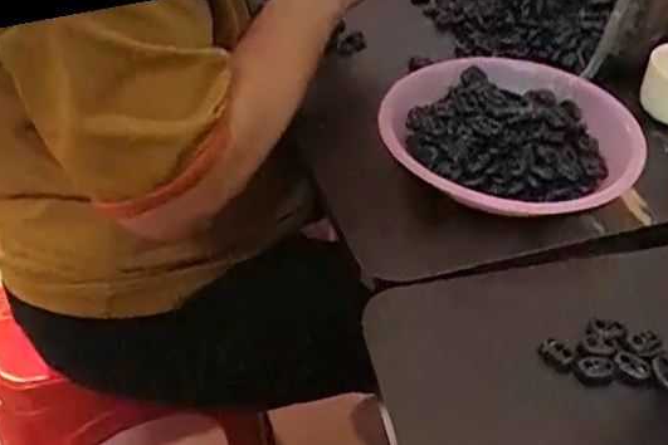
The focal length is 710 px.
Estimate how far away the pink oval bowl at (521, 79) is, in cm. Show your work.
Endpoints: (378, 121), (646, 155)
Real size ~ 21.6 cm
Size in the image = sqrt((646 - 378)**2 + (155 - 121)**2) = 270 px
Depth = focal length * real size / size in the image = 710 * 21.6 / 270 = 56.8 cm
